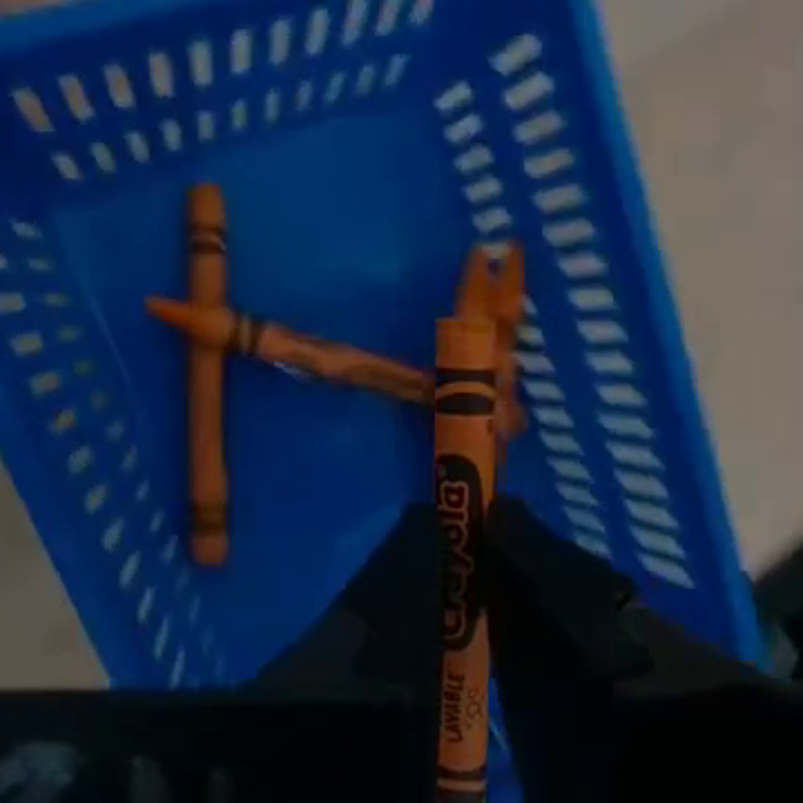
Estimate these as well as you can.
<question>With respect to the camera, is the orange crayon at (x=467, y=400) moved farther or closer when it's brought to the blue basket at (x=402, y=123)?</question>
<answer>farther</answer>
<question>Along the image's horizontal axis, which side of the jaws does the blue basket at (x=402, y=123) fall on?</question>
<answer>left</answer>
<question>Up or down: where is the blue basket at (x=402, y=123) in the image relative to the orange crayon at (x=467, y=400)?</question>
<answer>up</answer>
